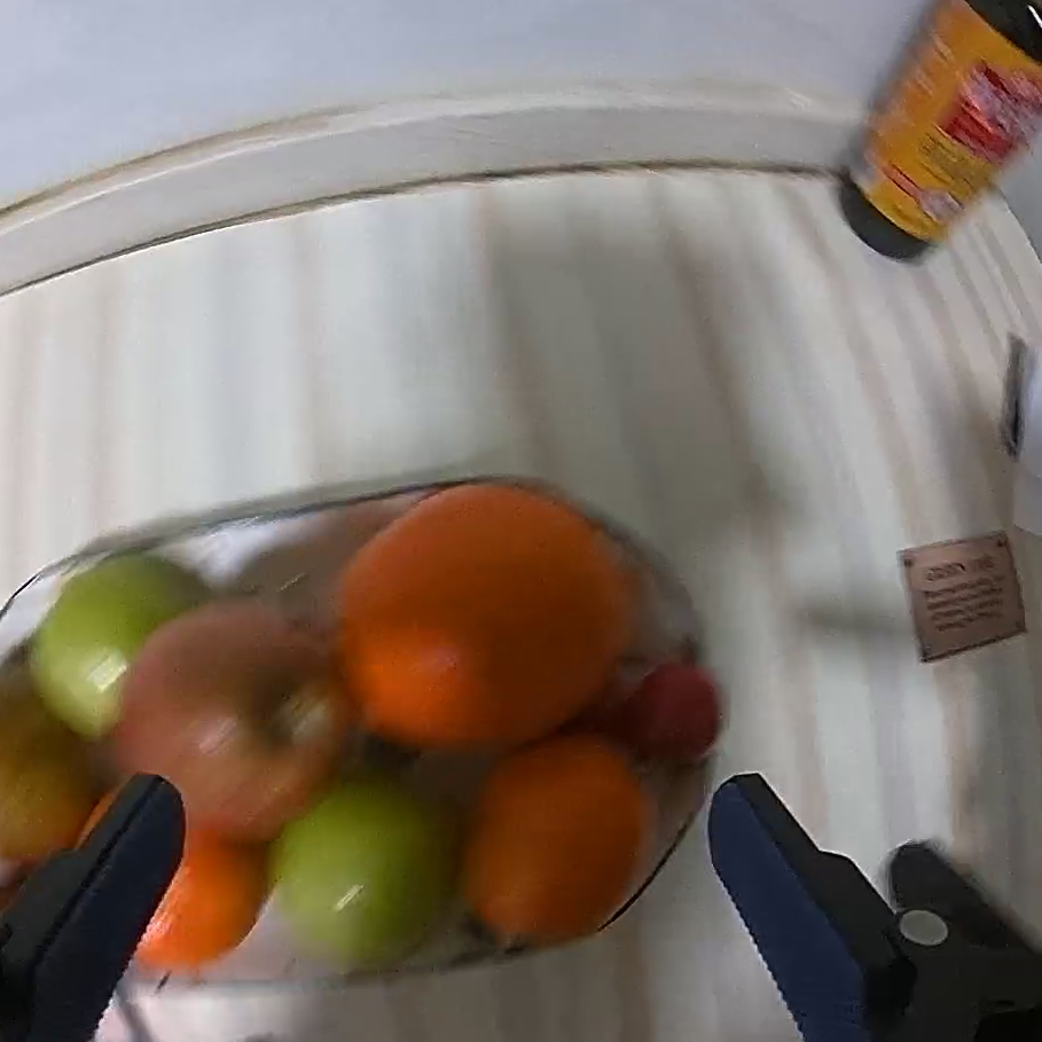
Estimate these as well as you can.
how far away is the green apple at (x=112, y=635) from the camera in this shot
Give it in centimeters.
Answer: 19.6 centimeters
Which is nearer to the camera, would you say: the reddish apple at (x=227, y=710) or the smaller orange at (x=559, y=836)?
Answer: The reddish apple
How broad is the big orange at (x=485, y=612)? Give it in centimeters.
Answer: 8.3 centimeters
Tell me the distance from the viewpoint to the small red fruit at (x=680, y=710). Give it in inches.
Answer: 7.7 inches
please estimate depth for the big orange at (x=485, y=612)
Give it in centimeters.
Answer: 17.2 centimeters
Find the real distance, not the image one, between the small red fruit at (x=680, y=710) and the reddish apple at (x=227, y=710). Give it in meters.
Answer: 0.125 meters
